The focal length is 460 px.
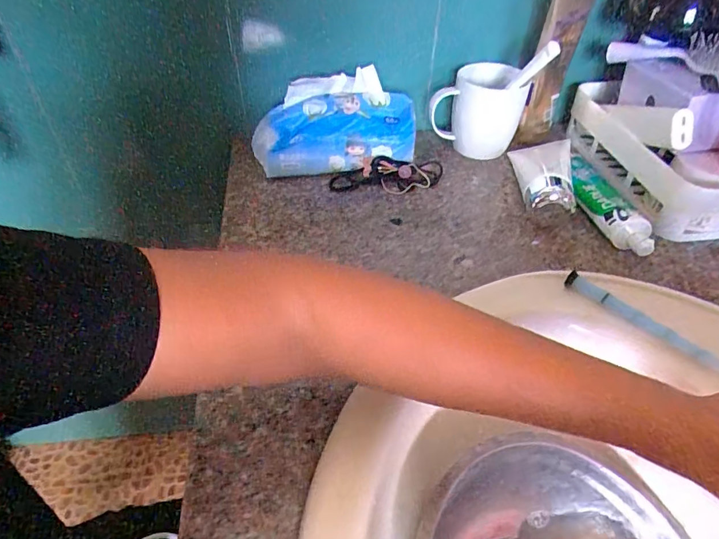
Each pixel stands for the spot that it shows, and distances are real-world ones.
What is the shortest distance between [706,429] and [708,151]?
360 mm

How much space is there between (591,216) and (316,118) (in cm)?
32.0

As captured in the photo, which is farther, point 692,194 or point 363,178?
point 363,178

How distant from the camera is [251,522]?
0.285 metres

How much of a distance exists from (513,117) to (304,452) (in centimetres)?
46.7

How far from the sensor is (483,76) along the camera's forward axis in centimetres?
58.2

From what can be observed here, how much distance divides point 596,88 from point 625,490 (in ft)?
1.581

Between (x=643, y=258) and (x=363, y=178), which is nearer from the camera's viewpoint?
(x=643, y=258)

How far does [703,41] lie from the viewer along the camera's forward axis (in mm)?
476

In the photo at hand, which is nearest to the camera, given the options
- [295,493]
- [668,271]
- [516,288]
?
[295,493]

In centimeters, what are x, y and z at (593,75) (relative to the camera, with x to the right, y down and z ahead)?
(29.9, -24.9, 59.2)

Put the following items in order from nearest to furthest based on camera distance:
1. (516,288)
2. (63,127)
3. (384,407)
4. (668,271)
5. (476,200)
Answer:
(384,407)
(516,288)
(668,271)
(476,200)
(63,127)

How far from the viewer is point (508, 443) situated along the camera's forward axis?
13.77 inches

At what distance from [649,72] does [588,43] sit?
0.081 metres

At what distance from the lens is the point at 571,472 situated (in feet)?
1.245

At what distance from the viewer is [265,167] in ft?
1.840

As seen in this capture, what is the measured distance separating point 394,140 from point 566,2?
8.99 inches

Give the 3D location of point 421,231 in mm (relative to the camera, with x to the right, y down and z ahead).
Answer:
(66, -41, 493)

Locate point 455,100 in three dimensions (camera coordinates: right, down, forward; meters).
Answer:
(0.115, -0.203, 0.551)

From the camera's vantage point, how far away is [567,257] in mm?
476

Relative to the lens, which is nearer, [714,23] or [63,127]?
[714,23]

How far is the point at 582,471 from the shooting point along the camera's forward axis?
378 mm

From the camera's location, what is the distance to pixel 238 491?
298 millimetres
